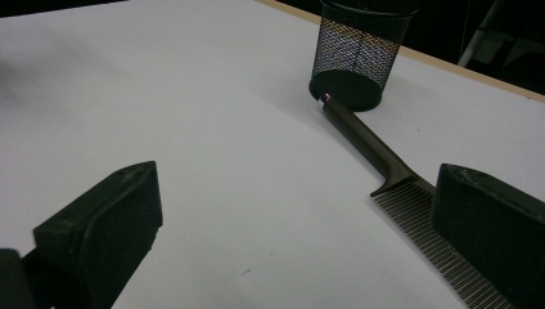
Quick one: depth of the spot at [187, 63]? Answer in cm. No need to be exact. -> 35 centimeters
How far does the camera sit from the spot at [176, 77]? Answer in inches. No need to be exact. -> 13 inches
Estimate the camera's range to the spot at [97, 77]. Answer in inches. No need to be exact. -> 12 inches
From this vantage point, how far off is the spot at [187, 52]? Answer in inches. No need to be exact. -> 15 inches
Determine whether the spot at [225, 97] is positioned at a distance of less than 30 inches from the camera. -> yep
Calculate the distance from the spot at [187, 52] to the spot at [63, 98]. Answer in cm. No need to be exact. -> 16 centimeters
